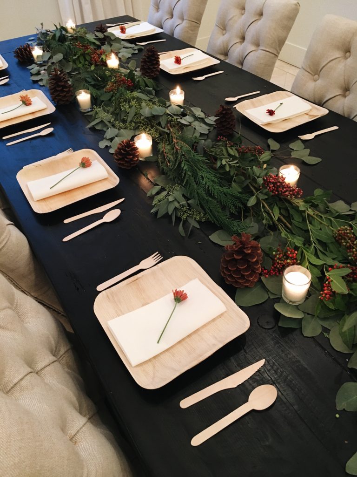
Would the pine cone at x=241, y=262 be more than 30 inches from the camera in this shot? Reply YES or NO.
YES
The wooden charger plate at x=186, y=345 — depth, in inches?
about 35.0 inches
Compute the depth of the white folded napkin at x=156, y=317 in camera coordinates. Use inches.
about 36.5 inches
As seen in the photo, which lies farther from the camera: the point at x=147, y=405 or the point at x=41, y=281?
the point at x=41, y=281
